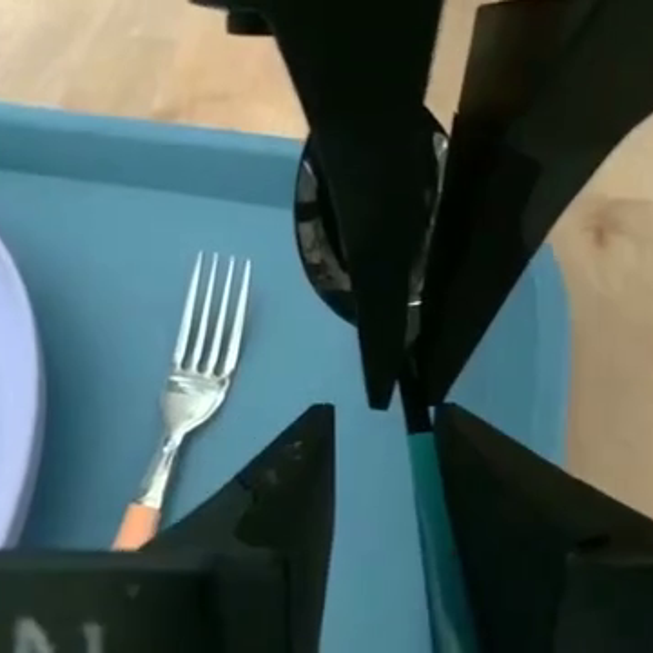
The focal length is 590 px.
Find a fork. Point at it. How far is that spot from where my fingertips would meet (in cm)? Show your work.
Where the fingertips would meet: pixel (384, 434), depth ≈ 11.0 cm
Fork: pixel (198, 383), depth ≈ 21.3 cm
Ahead = object depth - fingertip depth = 21.3 - 11.0 = 10.3 cm
Right of the fingertips ≈ -5.7 cm
Down from the fingertips ≈ 0.0 cm
Straight-line distance = sqrt(ahead^2 + right^2 + down^2) = sqrt(10.3^2 + (-5.7)^2 + 0.0^2) = 11.8 cm
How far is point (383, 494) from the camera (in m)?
0.196
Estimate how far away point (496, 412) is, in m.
0.199
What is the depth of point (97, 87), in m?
0.291
